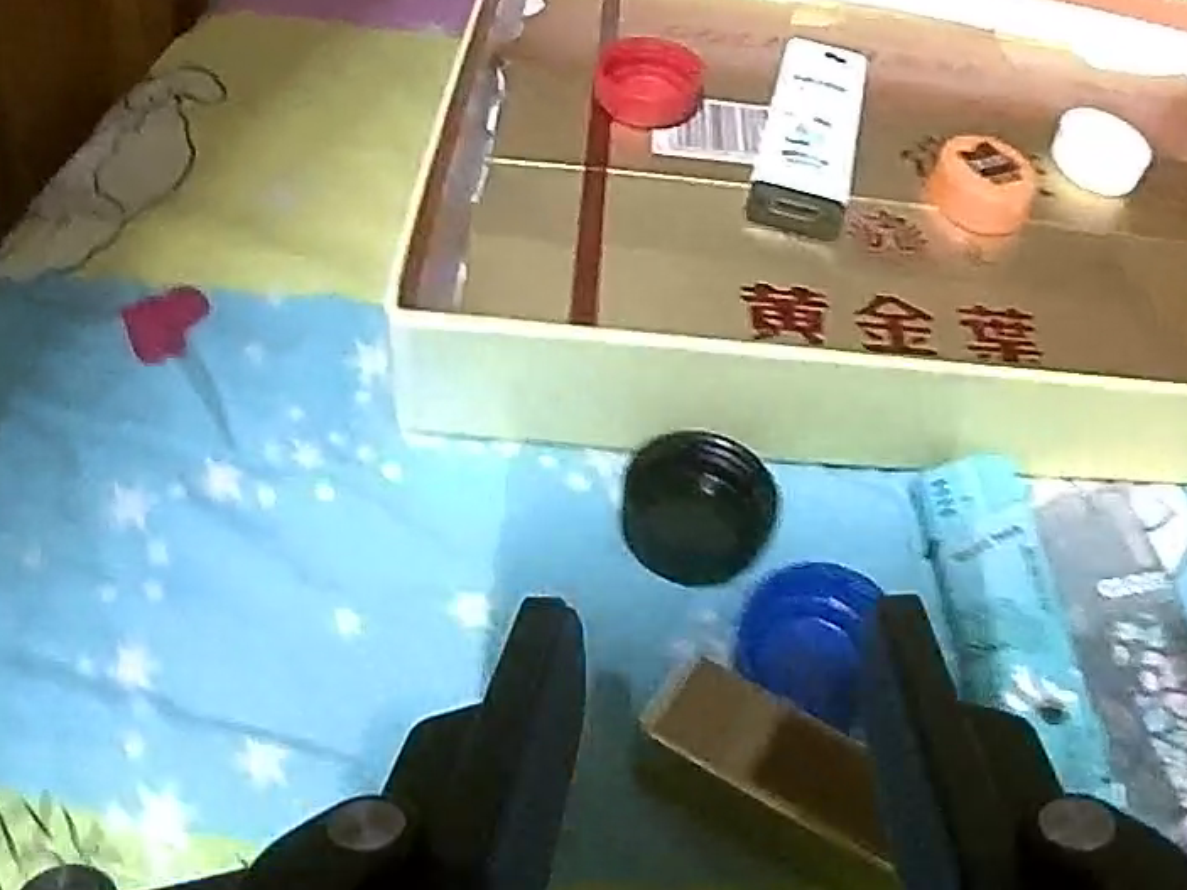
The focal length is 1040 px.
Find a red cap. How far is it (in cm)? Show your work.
Location: (642, 80)
Edges: (593, 83), (703, 83)
Apparent span = 703 - 593 = 110 px
Actual span ≈ 3.1 cm
Depth = focal length · actual span / apparent span = 1040 · 3.1 / 110 = 29.3 cm
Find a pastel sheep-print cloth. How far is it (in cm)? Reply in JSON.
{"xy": [146, 583], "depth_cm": 16.4}
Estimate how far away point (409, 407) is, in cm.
19.7
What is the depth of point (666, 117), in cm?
28.2
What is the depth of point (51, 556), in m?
0.162
